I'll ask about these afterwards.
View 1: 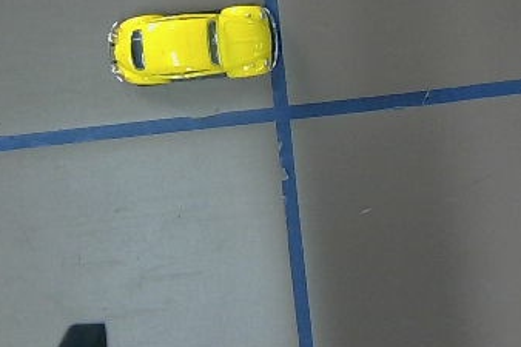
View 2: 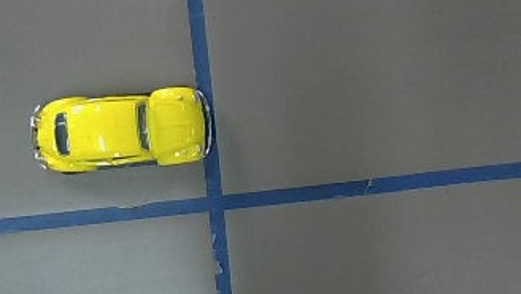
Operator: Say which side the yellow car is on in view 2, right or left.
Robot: Left.
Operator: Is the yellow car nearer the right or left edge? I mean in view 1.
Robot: Left.
